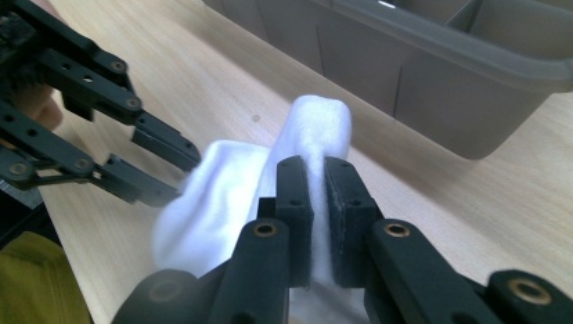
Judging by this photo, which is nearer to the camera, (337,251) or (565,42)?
(337,251)

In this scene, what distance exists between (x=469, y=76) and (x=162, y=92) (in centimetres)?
21.8

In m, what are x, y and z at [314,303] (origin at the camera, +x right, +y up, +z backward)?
(0.008, -0.042, -0.088)

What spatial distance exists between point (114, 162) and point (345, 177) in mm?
116

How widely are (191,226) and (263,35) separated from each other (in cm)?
16.8

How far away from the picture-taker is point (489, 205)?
15.8cm

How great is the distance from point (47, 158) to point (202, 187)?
0.232 ft

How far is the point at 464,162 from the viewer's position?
171mm

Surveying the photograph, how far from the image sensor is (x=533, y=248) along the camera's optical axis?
146mm

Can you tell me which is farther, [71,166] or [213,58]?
[213,58]

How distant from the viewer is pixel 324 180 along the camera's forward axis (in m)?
0.097

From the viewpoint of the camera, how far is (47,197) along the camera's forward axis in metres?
0.215

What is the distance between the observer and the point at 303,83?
22.2 centimetres

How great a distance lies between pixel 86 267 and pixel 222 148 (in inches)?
4.40

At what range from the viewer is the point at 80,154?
0.459 ft

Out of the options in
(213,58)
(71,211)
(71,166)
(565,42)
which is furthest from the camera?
(213,58)

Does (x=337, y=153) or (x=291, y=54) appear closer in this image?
(x=337, y=153)

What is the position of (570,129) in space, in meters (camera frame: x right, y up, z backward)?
(0.162, 0.019, -0.171)

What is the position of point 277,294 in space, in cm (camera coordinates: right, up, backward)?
(-0.2, -2.2, -5.0)

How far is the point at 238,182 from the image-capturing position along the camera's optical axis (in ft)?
0.554

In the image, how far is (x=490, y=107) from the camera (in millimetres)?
129

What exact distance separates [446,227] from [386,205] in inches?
1.24

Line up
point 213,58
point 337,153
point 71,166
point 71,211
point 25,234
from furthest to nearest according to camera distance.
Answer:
point 25,234 → point 213,58 → point 71,211 → point 71,166 → point 337,153
